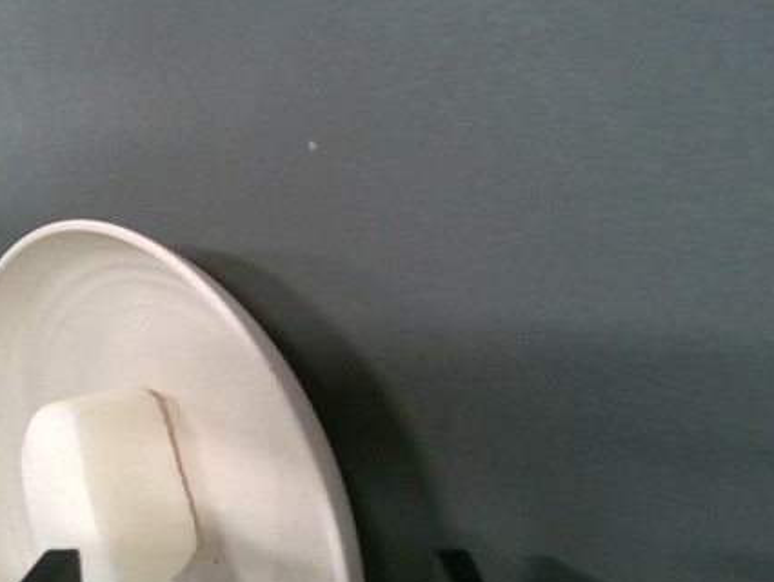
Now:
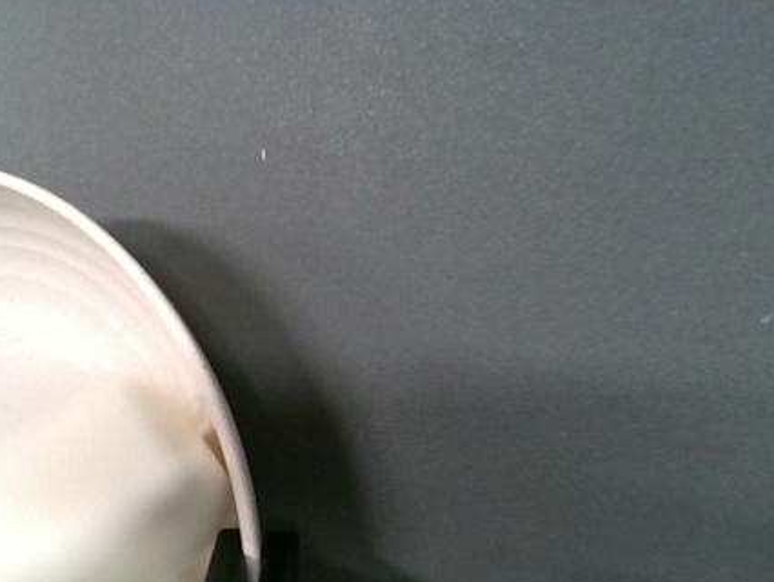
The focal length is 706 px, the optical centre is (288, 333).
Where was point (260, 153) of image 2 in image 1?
[309, 144]
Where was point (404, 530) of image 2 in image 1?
[450, 488]
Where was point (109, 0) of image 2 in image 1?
[167, 5]
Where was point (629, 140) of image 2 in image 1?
[649, 124]
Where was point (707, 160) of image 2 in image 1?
[724, 141]
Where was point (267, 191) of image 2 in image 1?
[317, 180]
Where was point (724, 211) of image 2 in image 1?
[740, 189]
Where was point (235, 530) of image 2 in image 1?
moved
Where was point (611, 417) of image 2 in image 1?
[636, 383]
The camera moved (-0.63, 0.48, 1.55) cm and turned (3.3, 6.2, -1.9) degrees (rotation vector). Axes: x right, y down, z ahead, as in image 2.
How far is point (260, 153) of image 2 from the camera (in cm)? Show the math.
Same point in image 1: (309, 144)
Lens distortion: small
Corrected for the turn = (309, 144) rotated by (-3.3, -6.2, 1.9) degrees = (238, 186)
Shift in y = 186 - 153 = 33 px
Pixels from centre = 186 - 333 = -147 px
Depth = (focal length * move down - pixels from centre * move ahead) / shift = (706 * 0.48 - (-147) * 1.55) / 33 = (338.88 - (-227.85)) / 33 = 566.73 / 33 = 17.2 cm
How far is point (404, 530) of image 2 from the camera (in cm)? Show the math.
Same point in image 1: (450, 488)
Lens distortion: small
Corrected for the turn = (450, 488) rotated by (-3.3, -6.2, 1.9) degrees = (367, 532)
Shift in x = 367 - 404 = -37 px
Pixels from centre = 367 - 288 = 79 px
Depth = (focal length * move right - pixels from centre * move ahead) / shift = (706 * (-0.63) - 79 * 1.55) / (-37) = (-444.78 - 122.45) / (-37) = -567.23 / (-37) = 15.3 cm
